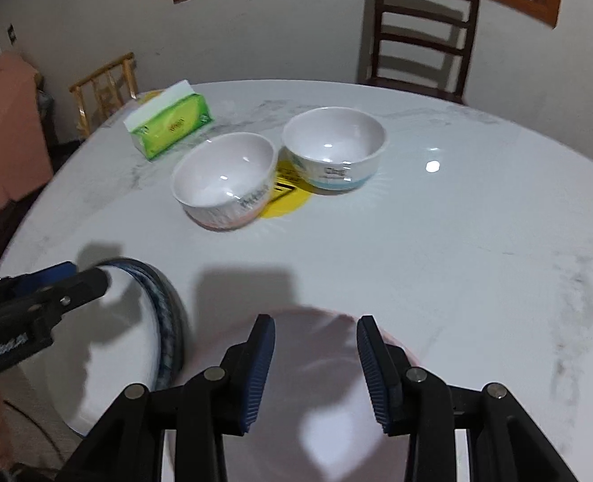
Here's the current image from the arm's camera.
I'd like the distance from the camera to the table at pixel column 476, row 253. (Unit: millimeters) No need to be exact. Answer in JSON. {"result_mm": 243}
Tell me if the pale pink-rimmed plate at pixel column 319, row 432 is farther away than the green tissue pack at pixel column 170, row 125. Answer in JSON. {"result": false}
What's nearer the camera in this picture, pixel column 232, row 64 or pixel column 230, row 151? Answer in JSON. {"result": "pixel column 230, row 151"}
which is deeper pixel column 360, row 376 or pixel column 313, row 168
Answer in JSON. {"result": "pixel column 313, row 168"}
